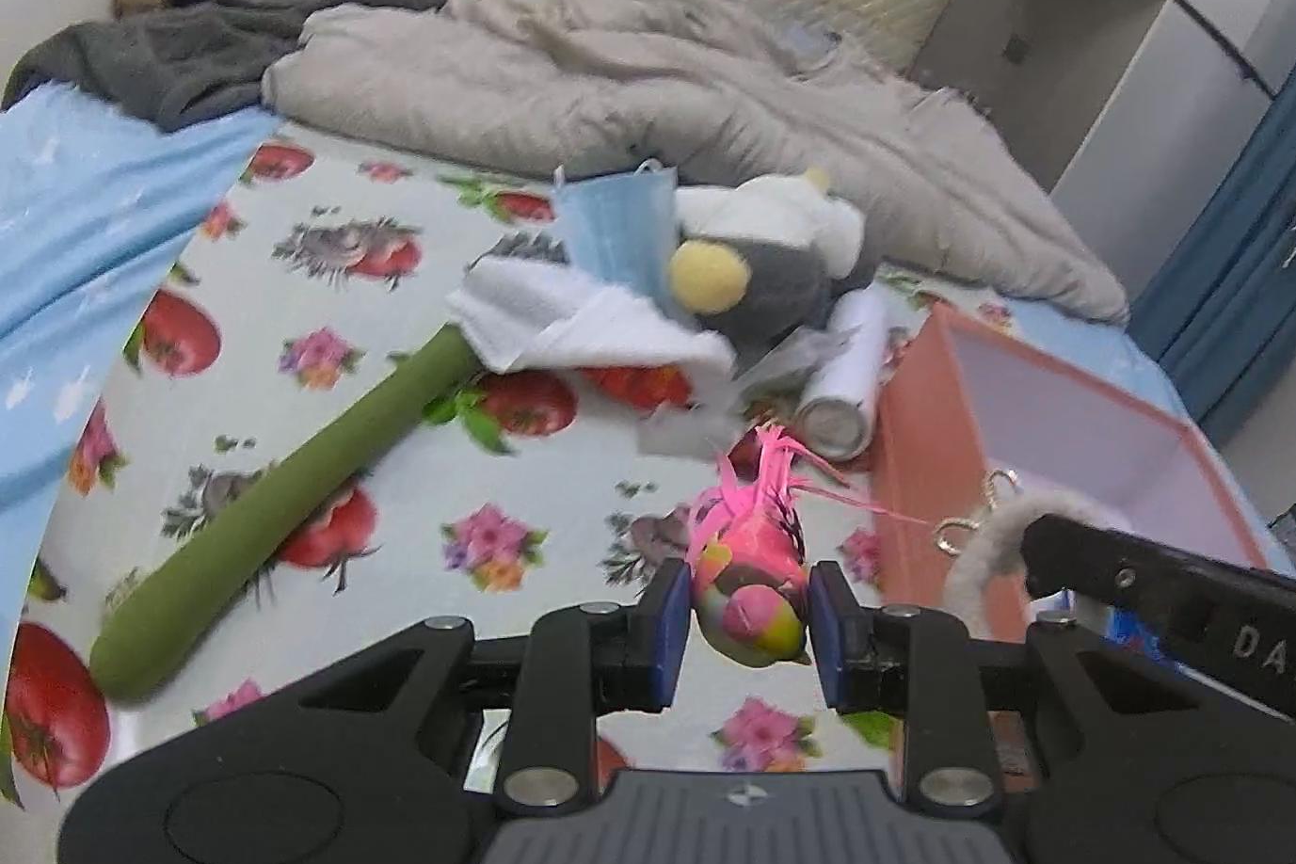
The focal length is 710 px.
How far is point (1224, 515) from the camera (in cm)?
50.8
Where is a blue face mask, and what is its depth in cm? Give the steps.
Location: (613, 219)
Endpoints: (563, 249), (678, 240)
Size in pixels = sqrt((678 - 563)^2 + (249 - 240)^2) = 115 px
True size: about 8.3 cm
Distance = focal length * true size / size in pixels = 710 * 8.3 / 115 = 51.2 cm
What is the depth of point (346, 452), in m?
0.339
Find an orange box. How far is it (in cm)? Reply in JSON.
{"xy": [942, 426], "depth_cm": 45.2}
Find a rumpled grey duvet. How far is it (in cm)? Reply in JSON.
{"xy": [660, 78], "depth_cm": 76.1}
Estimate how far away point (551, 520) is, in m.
0.392
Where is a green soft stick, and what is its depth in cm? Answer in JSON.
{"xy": [274, 502], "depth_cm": 29.1}
